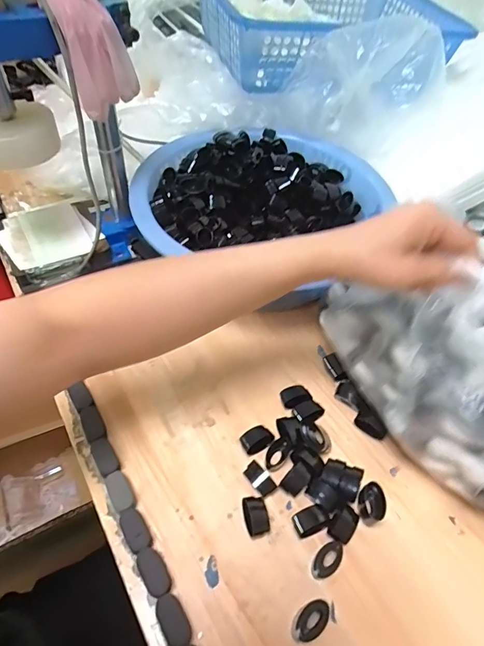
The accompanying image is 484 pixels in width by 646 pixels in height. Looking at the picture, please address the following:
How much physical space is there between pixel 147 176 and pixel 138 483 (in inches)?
15.66

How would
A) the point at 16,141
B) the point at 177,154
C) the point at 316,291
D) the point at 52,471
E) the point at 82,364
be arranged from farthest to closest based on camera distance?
1. the point at 52,471
2. the point at 177,154
3. the point at 316,291
4. the point at 16,141
5. the point at 82,364

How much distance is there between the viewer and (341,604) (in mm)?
341

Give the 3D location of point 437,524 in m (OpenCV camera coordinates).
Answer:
(0.187, 0.192, 0.387)

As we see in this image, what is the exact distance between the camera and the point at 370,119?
60.8 centimetres

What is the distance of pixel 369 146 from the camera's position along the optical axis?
63.0cm

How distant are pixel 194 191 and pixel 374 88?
0.30 m

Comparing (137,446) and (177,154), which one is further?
(177,154)

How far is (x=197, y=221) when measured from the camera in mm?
508

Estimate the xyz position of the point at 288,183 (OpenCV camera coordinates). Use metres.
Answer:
(0.069, -0.207, 0.602)

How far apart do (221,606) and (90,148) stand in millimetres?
624

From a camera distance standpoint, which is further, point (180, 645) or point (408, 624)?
point (408, 624)

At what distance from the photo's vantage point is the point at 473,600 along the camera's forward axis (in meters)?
0.35

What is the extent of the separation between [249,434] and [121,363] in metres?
0.17

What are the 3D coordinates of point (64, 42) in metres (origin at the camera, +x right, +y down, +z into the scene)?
(-0.184, -0.290, 0.420)

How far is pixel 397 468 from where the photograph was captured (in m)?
0.42

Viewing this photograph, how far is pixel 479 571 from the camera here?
0.36m

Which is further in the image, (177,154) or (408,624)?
(177,154)

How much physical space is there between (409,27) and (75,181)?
0.54 m

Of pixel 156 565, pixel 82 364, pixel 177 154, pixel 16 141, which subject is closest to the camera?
pixel 82 364

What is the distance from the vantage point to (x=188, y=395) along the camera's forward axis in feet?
1.50

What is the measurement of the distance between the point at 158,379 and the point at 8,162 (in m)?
0.29

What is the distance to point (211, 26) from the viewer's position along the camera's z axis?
0.71 meters
